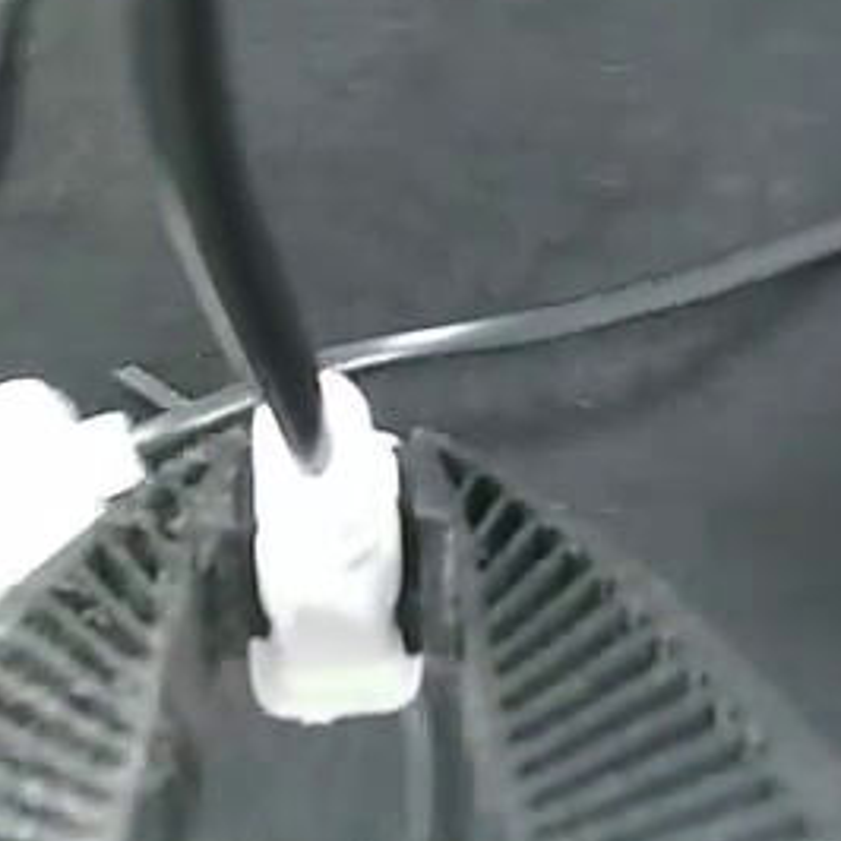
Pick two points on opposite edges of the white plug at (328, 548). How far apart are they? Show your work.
Actual span ≈ 1.2 cm
Opposite edges: (254, 556), (399, 542)
Span in pixels = sqrt((399 - 254)^2 + (556 - 542)^2) = 146 px
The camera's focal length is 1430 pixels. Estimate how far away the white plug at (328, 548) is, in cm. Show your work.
Distance = focal length * actual span / span in pixels = 1430 * 1.2 / 146 = 11.8 cm
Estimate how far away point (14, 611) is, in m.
0.10
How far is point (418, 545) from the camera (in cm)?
12.0
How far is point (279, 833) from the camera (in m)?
0.20
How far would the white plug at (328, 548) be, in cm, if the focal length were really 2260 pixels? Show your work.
Distance = focal length * actual span / span in pixels = 2260 * 1.2 / 146 = 18.6 cm
